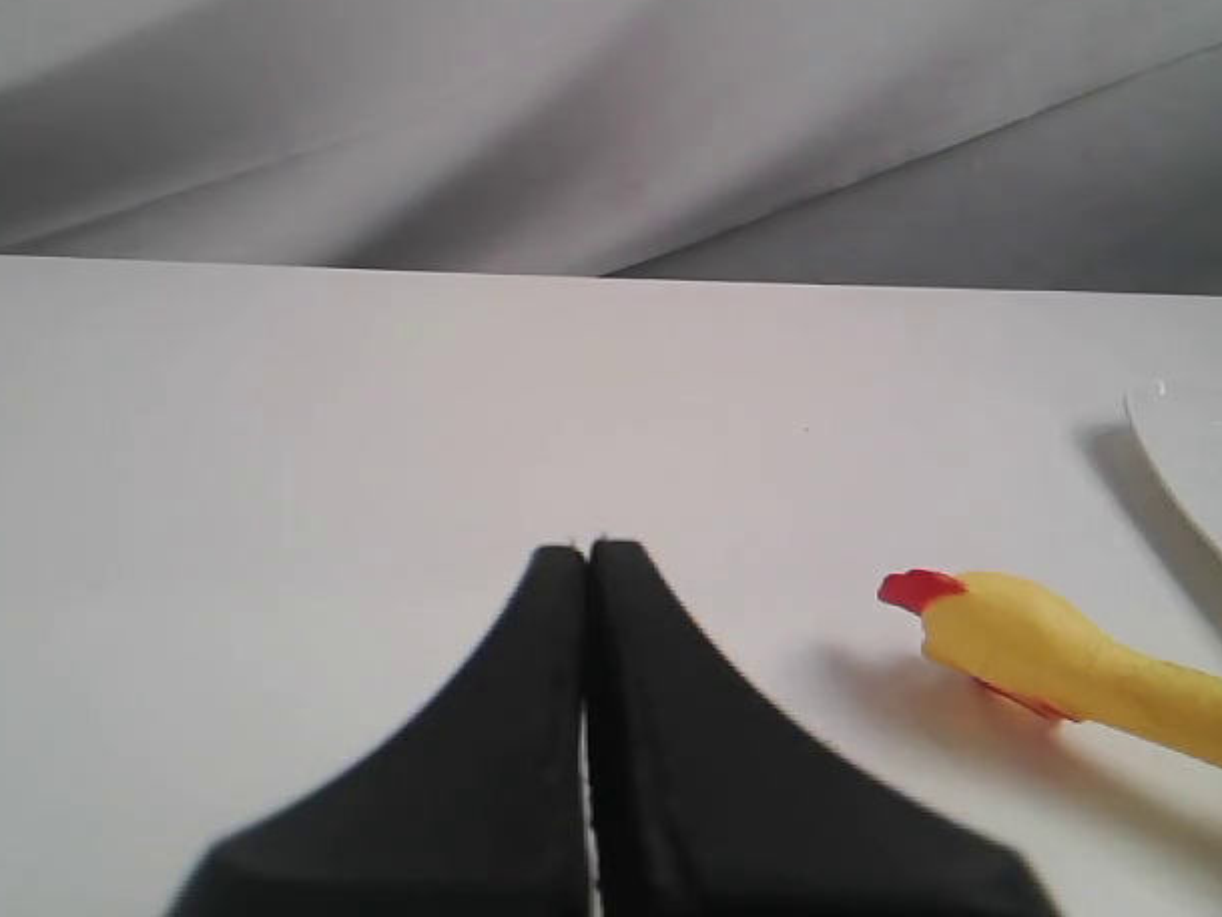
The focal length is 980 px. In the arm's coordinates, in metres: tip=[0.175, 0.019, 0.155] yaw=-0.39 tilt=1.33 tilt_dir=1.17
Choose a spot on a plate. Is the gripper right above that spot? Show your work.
Plate: pixel (1180, 456)
Spot straight below the gripper: below the picture
Error right in the picture ~ 0.276 m
Error up in the picture ~ 0.276 m
Picture right, in the arm's axes = (cos(yaw), sin(yaw)) = (cos(-0.39), sin(-0.39)) = (0.925, -0.380)
Picture up, in the arm's axes = (-sin(yaw), cos(yaw)) = (0.380, 0.925)
Move = error right * picture right + error up * picture up = 0.276 * (0.925, -0.380) + 0.276 * (0.380, 0.925) = (0.360, 0.150) m
New position = tip + move = (0.175, 0.019) + (0.360, 0.150) = (0.535, 0.169) m
Length of the move = sqrt(0.360**2 + 0.150**2) = 0.390 m
Lined up (within 0.02 m)? 0.390 >= 0.02, so no
